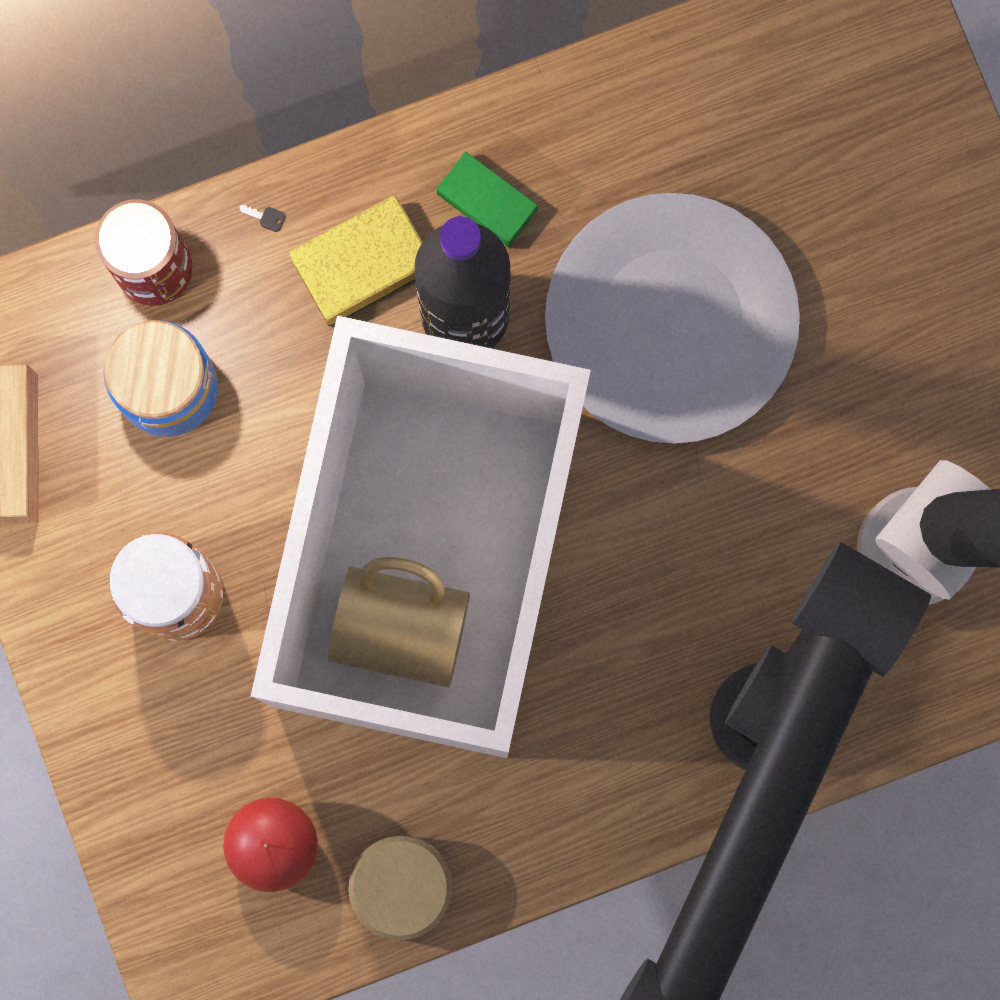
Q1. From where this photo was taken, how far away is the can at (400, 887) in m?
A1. 2.11

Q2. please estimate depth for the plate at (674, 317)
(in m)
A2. 2.20

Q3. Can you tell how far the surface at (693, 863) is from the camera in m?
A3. 2.77

